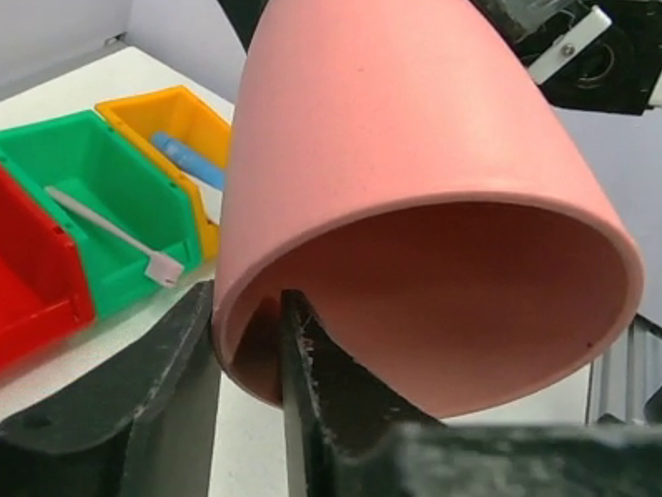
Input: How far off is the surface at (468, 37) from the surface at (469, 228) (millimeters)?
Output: roughly 52 millimeters
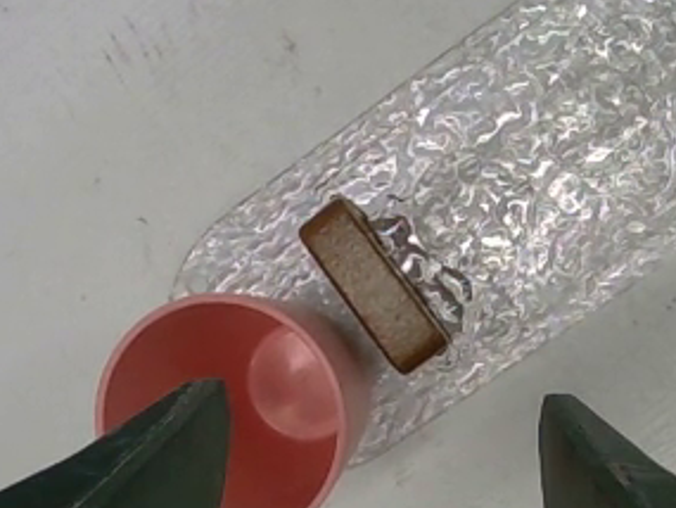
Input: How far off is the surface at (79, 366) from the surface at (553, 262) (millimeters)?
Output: roughly 205 millimeters
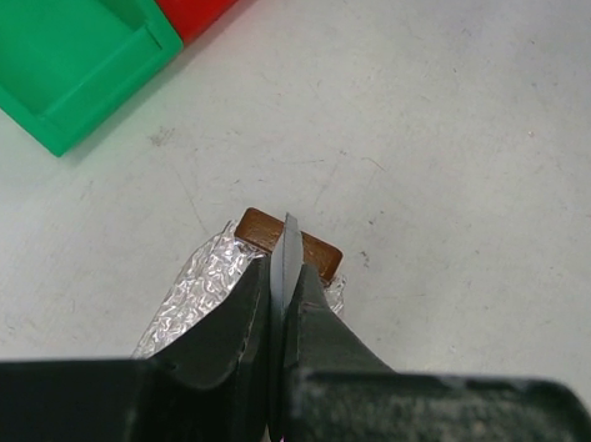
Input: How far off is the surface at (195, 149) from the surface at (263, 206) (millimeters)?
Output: roughly 67 millimeters
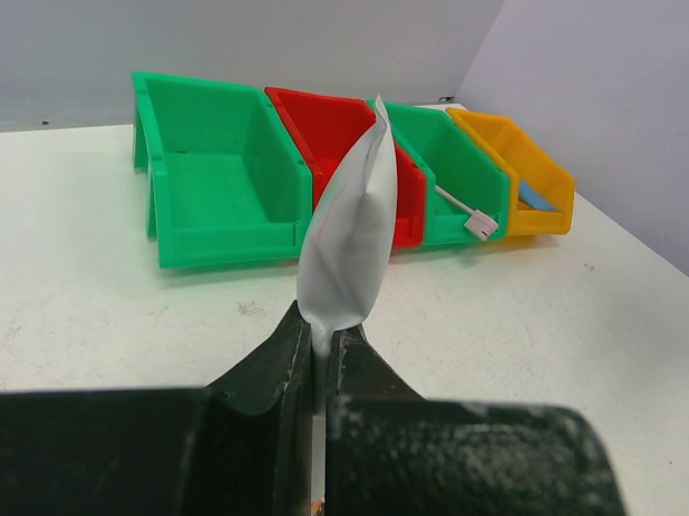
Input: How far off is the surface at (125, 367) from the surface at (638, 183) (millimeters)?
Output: roughly 750 millimeters
